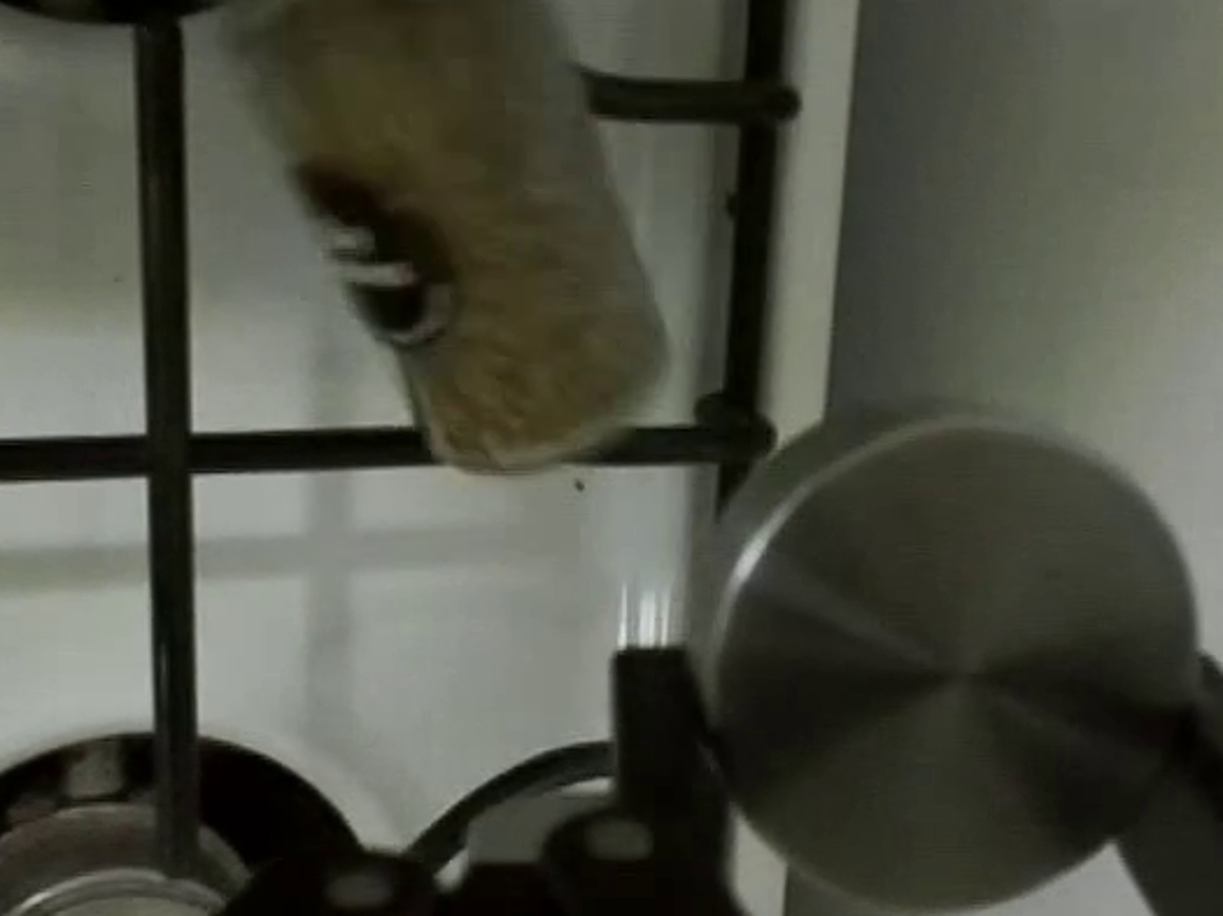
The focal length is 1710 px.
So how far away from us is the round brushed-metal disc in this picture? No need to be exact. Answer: 0.15 metres.
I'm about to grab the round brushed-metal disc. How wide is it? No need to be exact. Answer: 0.04 metres.
